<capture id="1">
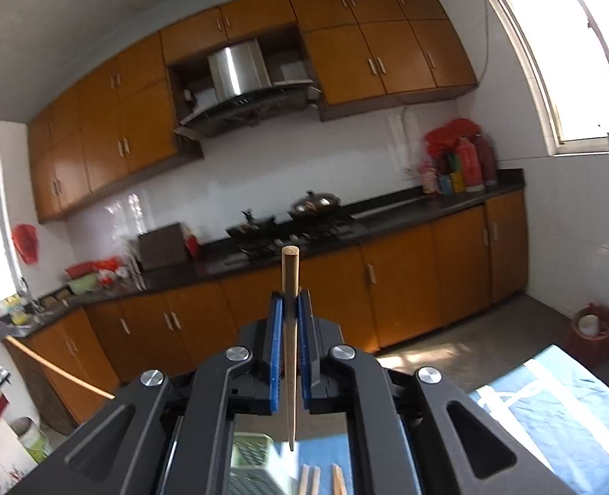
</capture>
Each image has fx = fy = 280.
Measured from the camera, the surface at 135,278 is 6.0 ft away.
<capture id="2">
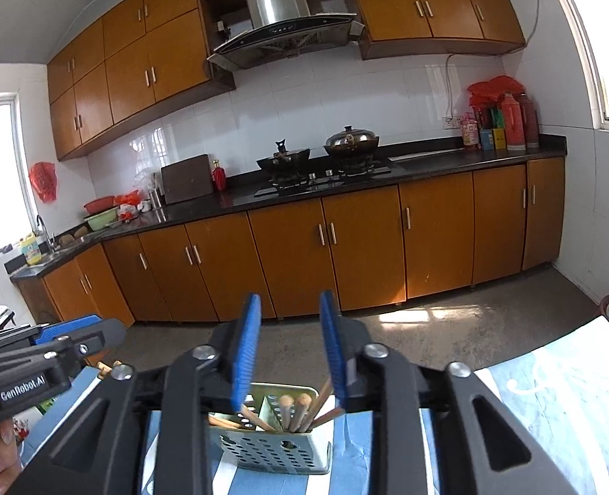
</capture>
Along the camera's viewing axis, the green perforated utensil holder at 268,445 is 0.8 ft out.
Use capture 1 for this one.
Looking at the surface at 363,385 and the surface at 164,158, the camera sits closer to the surface at 363,385.
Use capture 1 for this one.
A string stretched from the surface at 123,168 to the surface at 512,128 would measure 8.3 ft.
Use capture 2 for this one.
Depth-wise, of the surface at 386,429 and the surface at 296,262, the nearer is the surface at 386,429.
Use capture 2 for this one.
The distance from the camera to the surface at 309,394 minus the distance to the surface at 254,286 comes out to -4.2 ft.
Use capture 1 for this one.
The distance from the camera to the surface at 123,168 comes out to 5.0 ft.
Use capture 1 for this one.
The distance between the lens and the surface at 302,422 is 3.9 ft.
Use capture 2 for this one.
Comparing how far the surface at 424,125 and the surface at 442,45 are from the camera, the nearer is the surface at 442,45.
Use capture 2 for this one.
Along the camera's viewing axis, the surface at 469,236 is 4.3 ft out.
